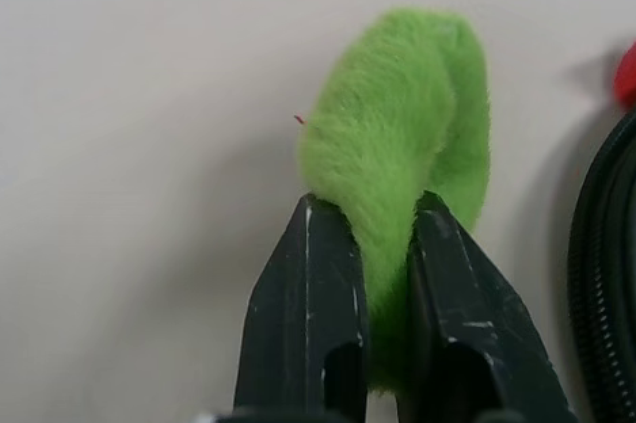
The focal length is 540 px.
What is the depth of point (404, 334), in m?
0.073
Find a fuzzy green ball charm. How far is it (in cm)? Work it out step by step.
Position in the image: (407, 128)
Opposite edges: (394, 10), (394, 391)
Span in the image = 391 − 10 = 381 px
Real span ≈ 6.1 cm
Depth = focal length × real span ÷ span in the image = 540 × 6.1 ÷ 381 = 8.6 cm
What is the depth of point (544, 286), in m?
0.127
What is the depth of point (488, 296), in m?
0.068
